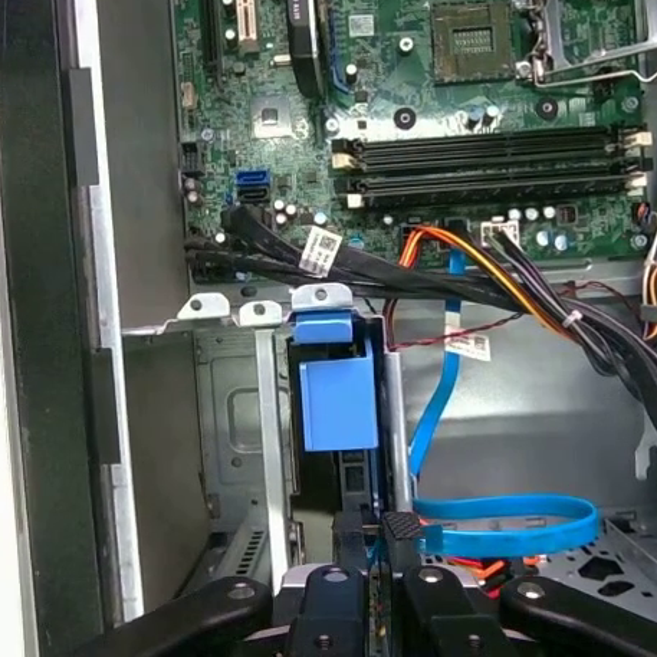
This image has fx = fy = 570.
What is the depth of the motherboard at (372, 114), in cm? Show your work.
True size: about 24.5 cm
Endpoints: (181, 114), (643, 114)
Size in pixels = 643 - 181 = 462 px
Depth = focal length * true size / size in pixels = 570 * 24.5 / 462 = 30.2 cm
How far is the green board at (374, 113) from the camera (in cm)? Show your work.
True size: about 24.3 cm
Endpoints: (183, 113), (641, 113)
Size in pixels = 641 - 183 = 458 px
Depth = focal length * true size / size in pixels = 570 * 24.3 / 458 = 30.2 cm
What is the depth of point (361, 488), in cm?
17.0
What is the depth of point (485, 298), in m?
0.25
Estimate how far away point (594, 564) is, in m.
0.28
